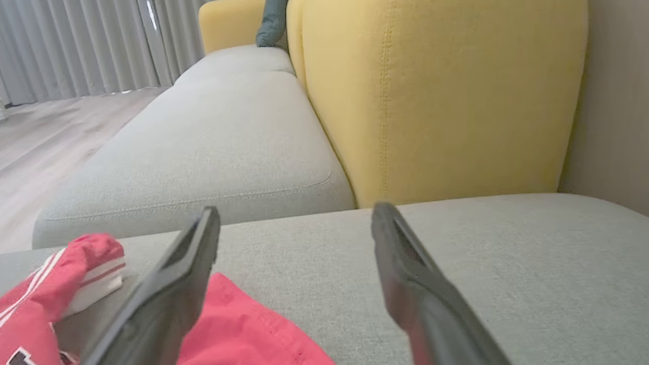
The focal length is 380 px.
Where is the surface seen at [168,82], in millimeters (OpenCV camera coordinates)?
(-1528, -979, 3599)

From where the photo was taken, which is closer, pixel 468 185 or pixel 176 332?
pixel 176 332

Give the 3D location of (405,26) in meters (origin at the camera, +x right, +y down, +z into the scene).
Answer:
(0.103, -0.199, 0.495)

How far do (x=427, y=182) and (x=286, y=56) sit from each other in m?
1.685

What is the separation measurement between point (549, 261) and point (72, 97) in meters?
4.227

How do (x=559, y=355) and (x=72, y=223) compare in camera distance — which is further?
(x=72, y=223)

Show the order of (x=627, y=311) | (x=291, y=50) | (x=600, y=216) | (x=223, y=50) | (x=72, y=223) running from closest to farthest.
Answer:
(x=627, y=311) → (x=600, y=216) → (x=72, y=223) → (x=291, y=50) → (x=223, y=50)

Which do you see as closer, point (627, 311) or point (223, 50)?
point (627, 311)

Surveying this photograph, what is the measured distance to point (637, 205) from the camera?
51.3 cm

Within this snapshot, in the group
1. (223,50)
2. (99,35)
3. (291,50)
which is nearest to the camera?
(291,50)

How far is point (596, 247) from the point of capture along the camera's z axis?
376mm

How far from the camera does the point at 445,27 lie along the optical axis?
49.1cm

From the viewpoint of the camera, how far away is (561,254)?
36.5 centimetres

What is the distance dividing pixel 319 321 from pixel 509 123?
1.350 ft

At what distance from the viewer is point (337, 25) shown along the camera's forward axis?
2.419ft

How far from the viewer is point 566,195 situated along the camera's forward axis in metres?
0.505

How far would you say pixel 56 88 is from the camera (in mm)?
3431

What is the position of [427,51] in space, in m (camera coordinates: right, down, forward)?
(0.131, -0.168, 0.501)

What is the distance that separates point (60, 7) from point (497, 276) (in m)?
4.139

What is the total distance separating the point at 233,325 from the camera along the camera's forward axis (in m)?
0.275

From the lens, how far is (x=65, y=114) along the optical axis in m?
2.884

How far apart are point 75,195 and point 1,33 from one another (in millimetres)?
3832

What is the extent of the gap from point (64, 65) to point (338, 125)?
372.5 centimetres
